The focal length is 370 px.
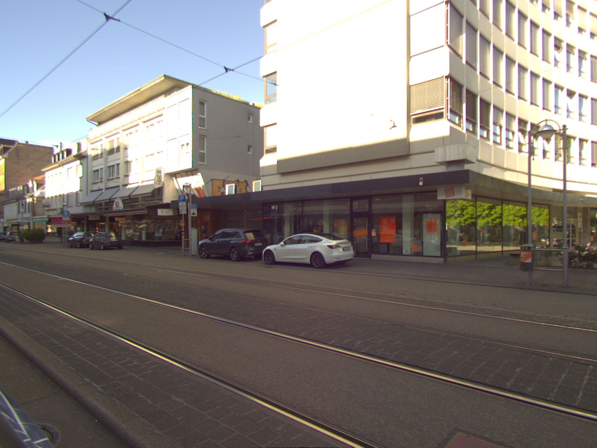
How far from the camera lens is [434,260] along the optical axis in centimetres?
1637

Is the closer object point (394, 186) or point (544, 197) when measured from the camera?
point (394, 186)

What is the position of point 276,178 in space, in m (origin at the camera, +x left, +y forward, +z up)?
(1.35, 23.27, 2.75)

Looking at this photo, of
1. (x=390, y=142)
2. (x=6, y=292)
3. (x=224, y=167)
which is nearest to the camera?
(x=6, y=292)

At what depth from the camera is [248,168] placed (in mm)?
33809

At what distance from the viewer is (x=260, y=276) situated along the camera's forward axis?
1227cm

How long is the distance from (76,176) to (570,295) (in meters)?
52.8

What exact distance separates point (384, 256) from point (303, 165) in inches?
274

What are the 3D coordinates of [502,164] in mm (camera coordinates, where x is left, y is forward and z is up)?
(-11366, 20469, 3221)

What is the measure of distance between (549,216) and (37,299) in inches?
1103

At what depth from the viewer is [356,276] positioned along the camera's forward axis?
12.2 meters

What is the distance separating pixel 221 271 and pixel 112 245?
2145 centimetres

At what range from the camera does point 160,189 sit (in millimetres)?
33879

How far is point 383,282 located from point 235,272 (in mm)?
5386

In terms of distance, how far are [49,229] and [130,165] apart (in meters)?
26.6

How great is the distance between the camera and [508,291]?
911 centimetres

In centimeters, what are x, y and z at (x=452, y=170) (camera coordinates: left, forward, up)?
(-587, 1401, 199)

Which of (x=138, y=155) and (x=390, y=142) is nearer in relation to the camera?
(x=390, y=142)

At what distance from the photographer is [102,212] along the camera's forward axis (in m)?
37.9

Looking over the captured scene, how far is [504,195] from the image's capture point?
19.8m

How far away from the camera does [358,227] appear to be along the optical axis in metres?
19.2

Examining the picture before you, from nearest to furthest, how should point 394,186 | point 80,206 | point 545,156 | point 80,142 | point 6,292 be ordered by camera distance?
point 6,292, point 394,186, point 545,156, point 80,206, point 80,142

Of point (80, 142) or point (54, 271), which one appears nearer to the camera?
point (54, 271)
